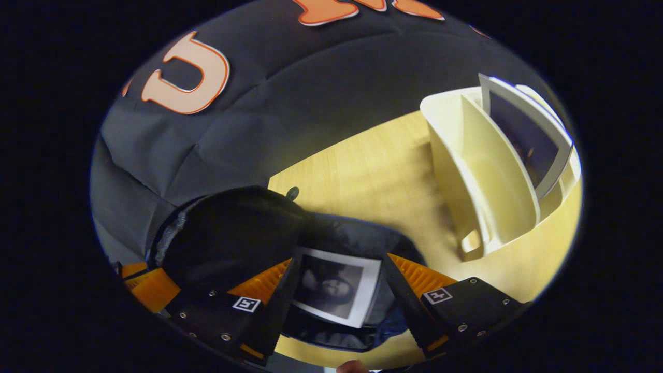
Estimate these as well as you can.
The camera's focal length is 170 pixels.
From the look of it, pixel 437,230 is 25.8 centimeters from the camera.
Pixel 279,186 and pixel 339,126 differ in depth, and the closer of them is pixel 339,126.
Along the optical axis, pixel 283,168 is offset behind pixel 448,170 by 41.0 centimeters.
Along the camera's viewing axis, pixel 239,171 is 54.7 centimeters out.
From where the picture was taken, pixel 343,181 is about 43.4 centimeters away.
Measured point to point, pixel 283,168 and pixel 343,181 are 27.8 centimeters apart.
